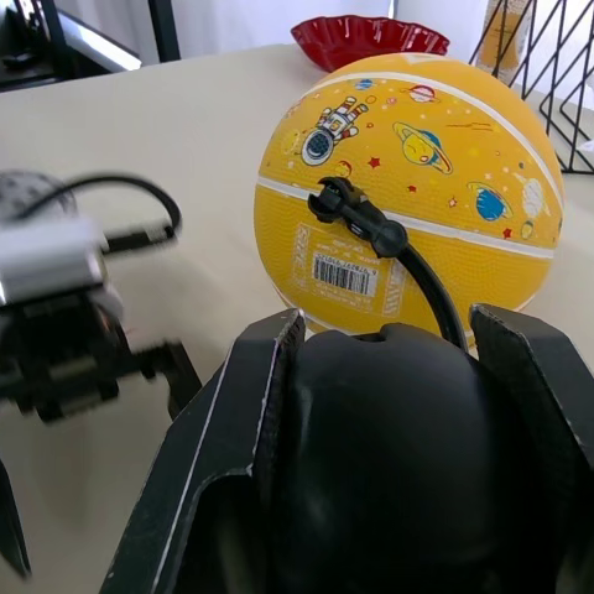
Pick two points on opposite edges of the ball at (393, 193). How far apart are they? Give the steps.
Physical size ≈ 15.1 cm
Edges: (255, 193), (562, 193)
Size in pixels = 562 - 255 = 307 px
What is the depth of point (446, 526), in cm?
6.0
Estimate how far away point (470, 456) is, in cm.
6.5
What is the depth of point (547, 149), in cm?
23.3
